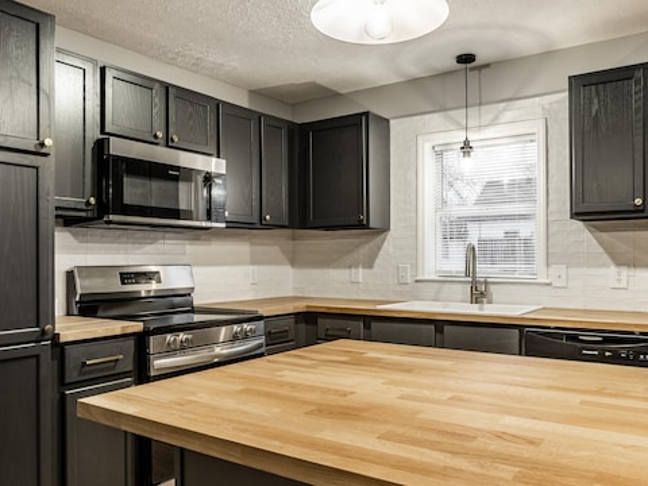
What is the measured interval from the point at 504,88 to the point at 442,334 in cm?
167

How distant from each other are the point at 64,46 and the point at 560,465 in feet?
10.5

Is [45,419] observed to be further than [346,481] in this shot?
Yes

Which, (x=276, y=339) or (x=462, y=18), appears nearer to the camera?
(x=462, y=18)

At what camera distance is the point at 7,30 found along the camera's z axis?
7.83 ft

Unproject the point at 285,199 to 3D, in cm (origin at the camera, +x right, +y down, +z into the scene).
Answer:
(-28, -32, 417)

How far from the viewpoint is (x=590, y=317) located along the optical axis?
286 centimetres

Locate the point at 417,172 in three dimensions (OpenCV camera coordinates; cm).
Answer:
(67, -50, 409)

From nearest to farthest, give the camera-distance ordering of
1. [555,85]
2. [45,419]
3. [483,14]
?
1. [45,419]
2. [483,14]
3. [555,85]

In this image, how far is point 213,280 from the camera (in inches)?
159

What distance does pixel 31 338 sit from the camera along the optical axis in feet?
7.84

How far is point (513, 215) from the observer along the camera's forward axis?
373cm

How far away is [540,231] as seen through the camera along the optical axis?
358cm

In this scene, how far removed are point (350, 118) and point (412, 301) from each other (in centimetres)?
135

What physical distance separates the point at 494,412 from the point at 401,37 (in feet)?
3.96

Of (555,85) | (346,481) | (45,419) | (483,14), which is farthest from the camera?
(555,85)

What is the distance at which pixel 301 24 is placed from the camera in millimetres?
3099

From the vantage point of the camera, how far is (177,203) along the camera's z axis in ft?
10.9

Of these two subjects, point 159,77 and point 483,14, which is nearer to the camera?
point 483,14

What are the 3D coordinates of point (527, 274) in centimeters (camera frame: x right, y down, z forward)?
(130, 20, 366)

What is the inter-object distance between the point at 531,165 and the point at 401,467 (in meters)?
3.14

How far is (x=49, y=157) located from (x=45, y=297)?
0.60 metres

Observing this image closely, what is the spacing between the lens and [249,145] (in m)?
3.88
